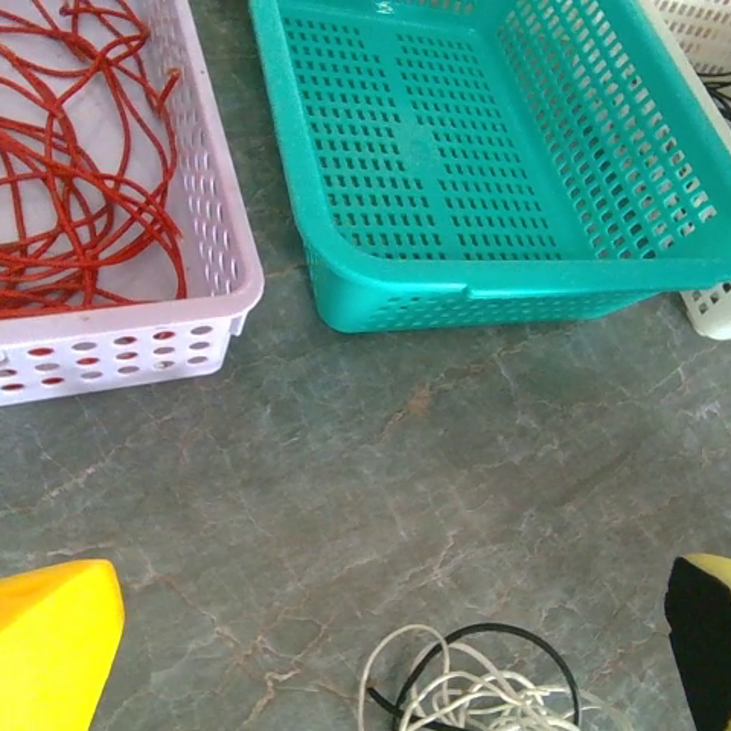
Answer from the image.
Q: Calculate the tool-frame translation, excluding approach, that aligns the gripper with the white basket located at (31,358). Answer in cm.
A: Shift 13.5 cm left and 2.3 cm down.
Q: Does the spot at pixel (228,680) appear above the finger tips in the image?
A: No.
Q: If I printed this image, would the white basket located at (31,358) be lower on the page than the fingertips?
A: No.
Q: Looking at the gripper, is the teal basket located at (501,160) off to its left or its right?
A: Going by the photo, right.
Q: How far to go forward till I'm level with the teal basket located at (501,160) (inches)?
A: 15.3 in more.
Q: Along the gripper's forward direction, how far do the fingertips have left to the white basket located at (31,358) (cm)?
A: 13.2 cm in the pointing direction.
